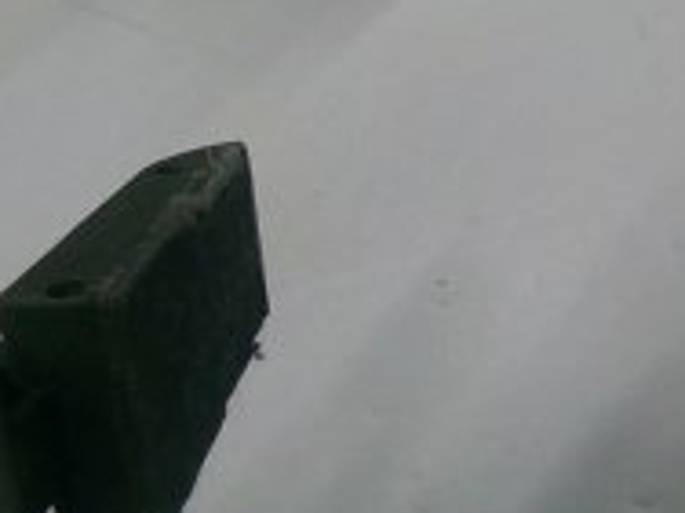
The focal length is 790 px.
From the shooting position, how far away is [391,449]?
0.456ft

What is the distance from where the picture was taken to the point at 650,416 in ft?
0.390

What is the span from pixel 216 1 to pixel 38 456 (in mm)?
219

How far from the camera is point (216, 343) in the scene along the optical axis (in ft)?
0.324

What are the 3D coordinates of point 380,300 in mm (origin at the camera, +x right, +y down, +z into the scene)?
(8, 9, 160)

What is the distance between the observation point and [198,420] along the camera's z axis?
93 millimetres

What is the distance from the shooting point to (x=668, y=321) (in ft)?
0.415

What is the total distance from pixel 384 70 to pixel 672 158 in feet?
0.281

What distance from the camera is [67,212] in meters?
0.233

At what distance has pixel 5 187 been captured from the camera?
0.258m

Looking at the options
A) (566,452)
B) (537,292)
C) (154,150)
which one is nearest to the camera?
(566,452)

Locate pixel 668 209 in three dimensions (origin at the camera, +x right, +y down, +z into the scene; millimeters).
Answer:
(61, -9, 140)

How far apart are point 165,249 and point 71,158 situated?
176mm

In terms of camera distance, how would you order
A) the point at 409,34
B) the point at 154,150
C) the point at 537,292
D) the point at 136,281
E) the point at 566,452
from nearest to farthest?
1. the point at 136,281
2. the point at 566,452
3. the point at 537,292
4. the point at 409,34
5. the point at 154,150

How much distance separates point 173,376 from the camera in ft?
0.287

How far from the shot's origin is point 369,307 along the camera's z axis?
161 millimetres

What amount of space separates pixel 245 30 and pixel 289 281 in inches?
4.22

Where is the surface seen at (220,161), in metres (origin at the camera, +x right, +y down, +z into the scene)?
(-0.015, -0.012, 0.106)

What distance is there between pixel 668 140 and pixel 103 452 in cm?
11.8

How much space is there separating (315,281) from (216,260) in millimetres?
73

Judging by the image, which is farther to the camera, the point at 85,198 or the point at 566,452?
the point at 85,198

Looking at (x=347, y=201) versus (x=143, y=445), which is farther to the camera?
(x=347, y=201)
